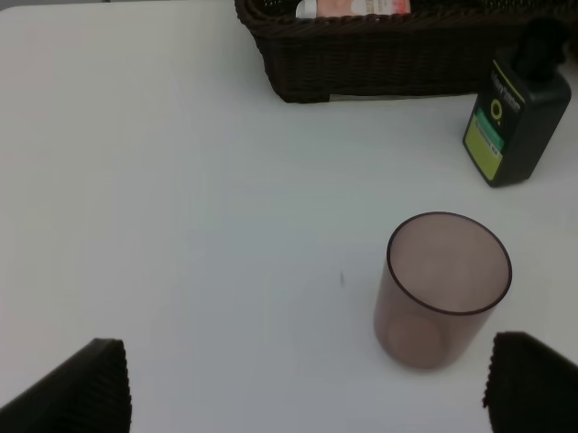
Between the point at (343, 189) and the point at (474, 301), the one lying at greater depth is the point at (343, 189).
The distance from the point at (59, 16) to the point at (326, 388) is 51 cm.
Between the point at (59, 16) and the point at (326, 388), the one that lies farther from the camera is the point at (59, 16).
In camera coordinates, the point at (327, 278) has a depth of 41 cm.
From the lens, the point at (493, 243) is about 32 cm away.
